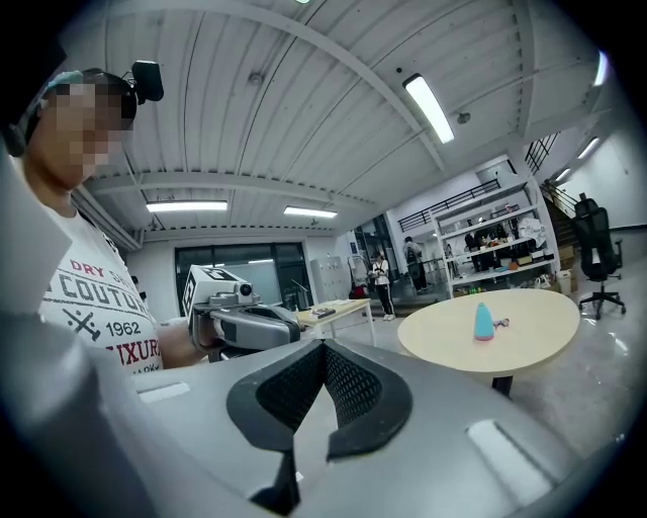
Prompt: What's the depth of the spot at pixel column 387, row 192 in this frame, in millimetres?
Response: 3296

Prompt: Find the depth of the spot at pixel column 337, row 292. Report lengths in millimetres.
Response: 4380

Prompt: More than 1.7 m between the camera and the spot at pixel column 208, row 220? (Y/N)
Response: Y.

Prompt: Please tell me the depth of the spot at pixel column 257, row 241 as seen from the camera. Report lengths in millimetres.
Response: 3953

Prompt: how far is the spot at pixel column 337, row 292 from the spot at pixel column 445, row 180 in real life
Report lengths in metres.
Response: 3.93

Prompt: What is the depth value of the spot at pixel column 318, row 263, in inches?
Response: 166

